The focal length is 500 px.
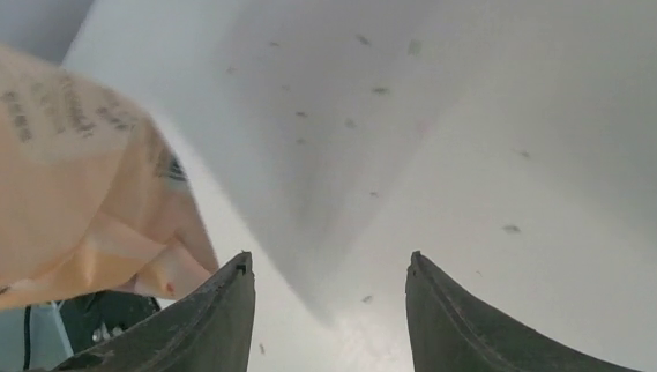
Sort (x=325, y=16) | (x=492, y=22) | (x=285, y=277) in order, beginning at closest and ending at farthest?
(x=492, y=22)
(x=285, y=277)
(x=325, y=16)

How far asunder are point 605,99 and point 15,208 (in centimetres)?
27.9

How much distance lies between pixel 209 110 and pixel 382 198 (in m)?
0.214

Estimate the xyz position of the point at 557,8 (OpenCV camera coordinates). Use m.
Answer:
(0.132, -0.102, 0.288)

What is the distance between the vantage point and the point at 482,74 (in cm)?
30.6

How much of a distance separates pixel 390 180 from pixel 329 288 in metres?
0.083

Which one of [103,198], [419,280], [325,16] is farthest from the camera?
[325,16]

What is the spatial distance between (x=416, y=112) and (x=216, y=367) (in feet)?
0.846

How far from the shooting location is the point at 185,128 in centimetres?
48.1

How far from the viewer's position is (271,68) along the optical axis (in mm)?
425

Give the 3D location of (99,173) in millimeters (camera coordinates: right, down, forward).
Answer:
(-99, -5, 216)

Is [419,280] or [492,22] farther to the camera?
[492,22]

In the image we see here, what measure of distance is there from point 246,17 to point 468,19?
0.222 m

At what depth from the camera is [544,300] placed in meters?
0.252

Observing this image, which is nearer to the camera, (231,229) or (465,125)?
(465,125)

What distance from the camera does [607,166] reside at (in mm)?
250

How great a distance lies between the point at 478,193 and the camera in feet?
0.947

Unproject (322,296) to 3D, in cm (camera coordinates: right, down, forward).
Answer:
(-0.4, 7.5, 33.7)

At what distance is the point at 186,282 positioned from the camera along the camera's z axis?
24.5 centimetres

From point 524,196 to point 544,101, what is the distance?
0.055 metres

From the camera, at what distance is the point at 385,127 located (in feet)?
1.115

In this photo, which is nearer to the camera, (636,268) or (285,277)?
(636,268)

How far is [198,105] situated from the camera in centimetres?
47.8
